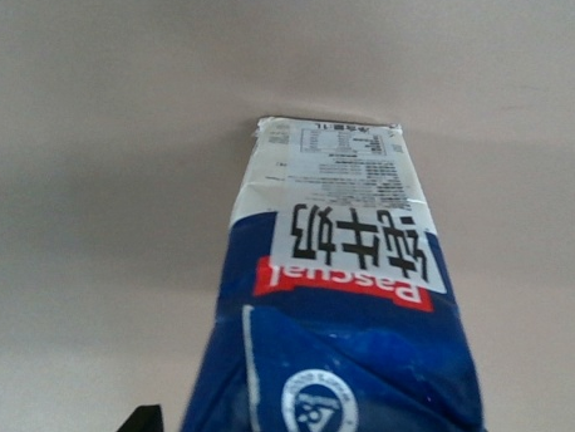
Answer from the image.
Operator: Camera frame question: should the TCP go up or down to point at the milk at pixel <335, 345>?
Robot: up
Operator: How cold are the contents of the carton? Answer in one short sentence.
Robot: I can't tell the temperature from a photo.
Operator: How far do I shift left or right to line up with the milk at pixel <335, 345>?
Robot: 1.0 centimetres right
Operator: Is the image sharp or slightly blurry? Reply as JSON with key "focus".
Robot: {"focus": "slightly blurry"}
Operator: Work out how far the milk at pixel <335, 345> is from the camera's viewpoint.
Robot: 11.5 centimetres
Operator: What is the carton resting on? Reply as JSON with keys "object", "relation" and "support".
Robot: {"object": "carton", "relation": "on", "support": "plain pale surface"}
